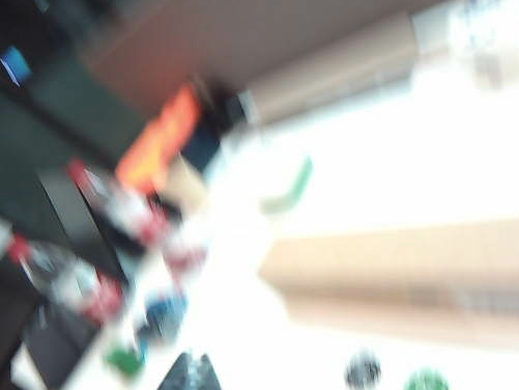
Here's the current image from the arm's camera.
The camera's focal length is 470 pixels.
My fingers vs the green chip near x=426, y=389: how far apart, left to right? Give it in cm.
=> About 14.9 cm to the right, I think.
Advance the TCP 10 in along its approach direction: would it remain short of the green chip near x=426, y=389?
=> no
